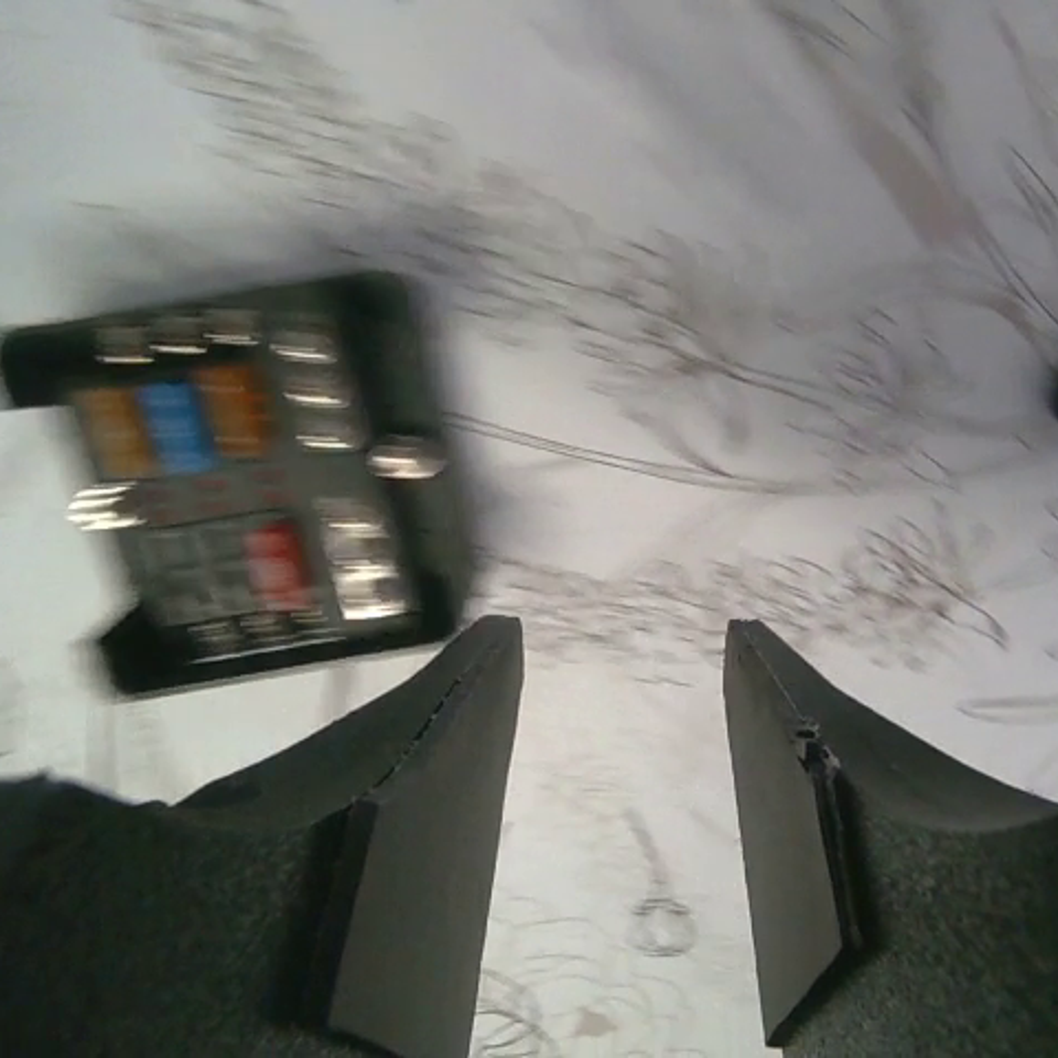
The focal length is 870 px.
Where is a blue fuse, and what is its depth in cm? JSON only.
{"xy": [170, 402], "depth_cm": 18.2}
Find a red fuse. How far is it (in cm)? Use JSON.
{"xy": [278, 571], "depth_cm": 19.8}
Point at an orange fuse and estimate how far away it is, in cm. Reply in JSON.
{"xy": [234, 395], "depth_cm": 18.3}
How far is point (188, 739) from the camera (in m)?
0.238
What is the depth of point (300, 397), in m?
0.189
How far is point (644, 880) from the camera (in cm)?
25.9
